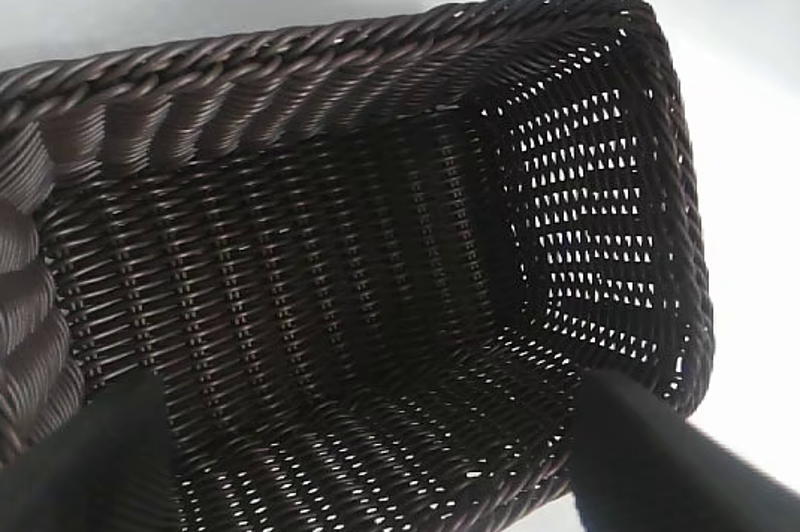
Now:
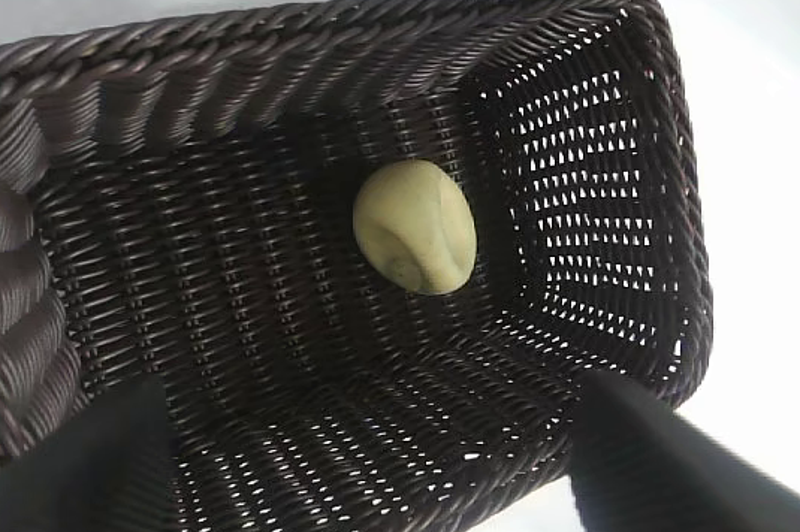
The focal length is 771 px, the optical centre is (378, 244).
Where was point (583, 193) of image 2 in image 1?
[584, 210]
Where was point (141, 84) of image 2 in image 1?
[146, 106]
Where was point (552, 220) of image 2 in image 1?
[553, 236]
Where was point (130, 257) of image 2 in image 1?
[134, 276]
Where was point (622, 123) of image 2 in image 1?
[622, 141]
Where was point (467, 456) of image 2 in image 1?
[469, 474]
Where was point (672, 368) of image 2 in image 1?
[673, 385]
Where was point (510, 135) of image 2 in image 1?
[511, 152]
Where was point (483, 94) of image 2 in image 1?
[484, 112]
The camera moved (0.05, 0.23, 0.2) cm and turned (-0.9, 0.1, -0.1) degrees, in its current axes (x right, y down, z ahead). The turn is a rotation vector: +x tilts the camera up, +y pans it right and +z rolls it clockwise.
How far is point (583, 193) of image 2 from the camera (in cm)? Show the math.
Same point in image 1: (584, 210)
Lens distortion: small
Without the rotation = (584, 210) rotated by (0.9, -0.1, 0.1) degrees = (583, 198)
Disparity in y = 198 − 193 = 5 px, too small to triangulate
Estimated depth ≈ 36.0 cm
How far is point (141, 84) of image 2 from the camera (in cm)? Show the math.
Same point in image 1: (146, 106)
Lens distortion: small
Without the rotation = (146, 106) rotated by (0.9, -0.1, 0.1) degrees = (144, 93)
Disparity in y = 93 − 84 = 9 px, too small to triangulate
Estimated depth ≈ 23.6 cm
